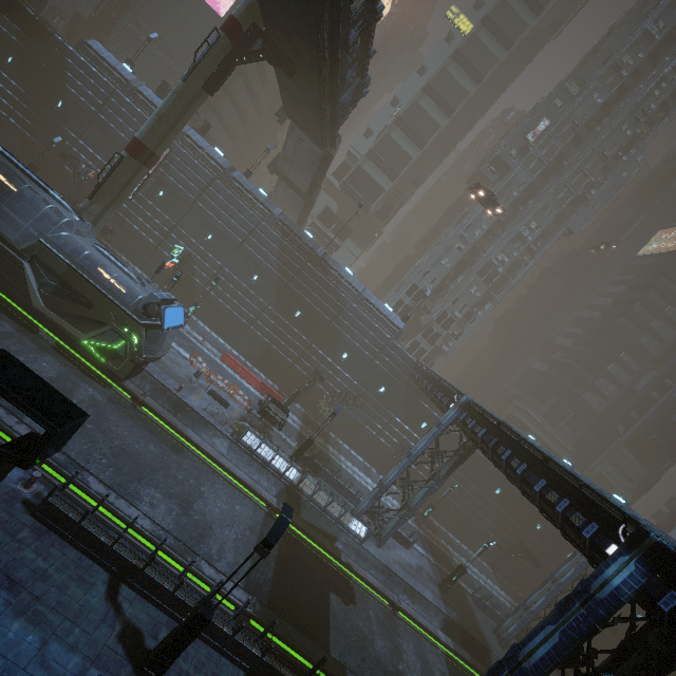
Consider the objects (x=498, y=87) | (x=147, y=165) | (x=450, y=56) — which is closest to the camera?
(x=147, y=165)

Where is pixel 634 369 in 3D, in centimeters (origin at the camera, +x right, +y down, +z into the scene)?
(4599, 484, 5247)

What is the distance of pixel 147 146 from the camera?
815 inches

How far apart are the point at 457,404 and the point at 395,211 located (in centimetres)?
4445

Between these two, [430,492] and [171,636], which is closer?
[171,636]

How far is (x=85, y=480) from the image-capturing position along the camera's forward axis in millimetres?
12703

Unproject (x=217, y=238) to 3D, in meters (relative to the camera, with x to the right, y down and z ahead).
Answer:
(-12.23, -10.10, 34.19)

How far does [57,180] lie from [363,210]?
3706cm

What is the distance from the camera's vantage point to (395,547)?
84.9ft

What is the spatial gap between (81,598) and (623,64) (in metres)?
73.4

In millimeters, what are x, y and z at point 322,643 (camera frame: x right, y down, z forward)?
(-701, 13987, 15461)

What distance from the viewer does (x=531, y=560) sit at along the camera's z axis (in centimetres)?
3584

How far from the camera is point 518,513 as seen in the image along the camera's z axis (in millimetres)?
38688

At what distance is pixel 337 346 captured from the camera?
117ft

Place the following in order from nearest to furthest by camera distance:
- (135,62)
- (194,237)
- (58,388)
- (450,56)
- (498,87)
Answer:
(58,388), (194,237), (135,62), (450,56), (498,87)

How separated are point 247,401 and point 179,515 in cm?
1261

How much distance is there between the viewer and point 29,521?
1002 cm

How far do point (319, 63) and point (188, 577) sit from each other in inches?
1024

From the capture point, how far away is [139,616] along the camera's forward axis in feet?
33.2

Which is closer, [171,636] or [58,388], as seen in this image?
[171,636]

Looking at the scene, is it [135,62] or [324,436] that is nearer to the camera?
[324,436]

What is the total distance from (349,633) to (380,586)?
4.45 meters

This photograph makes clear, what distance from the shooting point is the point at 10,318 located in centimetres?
1761
